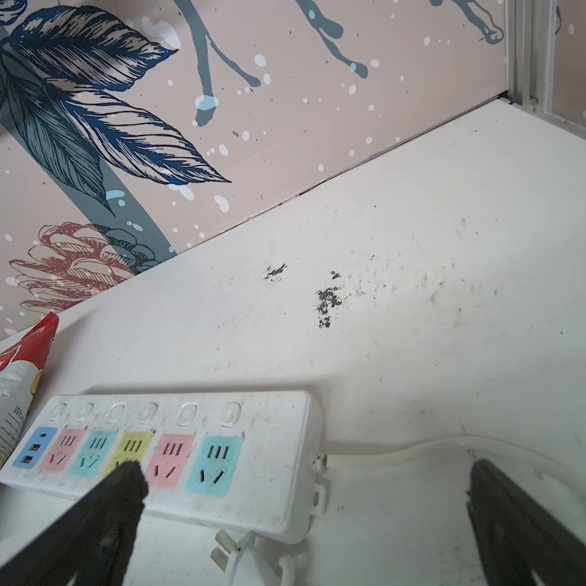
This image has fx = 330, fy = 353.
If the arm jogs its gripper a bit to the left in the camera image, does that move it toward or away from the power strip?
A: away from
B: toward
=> B
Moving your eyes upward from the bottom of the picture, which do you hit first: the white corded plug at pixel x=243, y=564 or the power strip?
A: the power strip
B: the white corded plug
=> B
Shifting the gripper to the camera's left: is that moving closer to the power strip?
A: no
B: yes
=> B
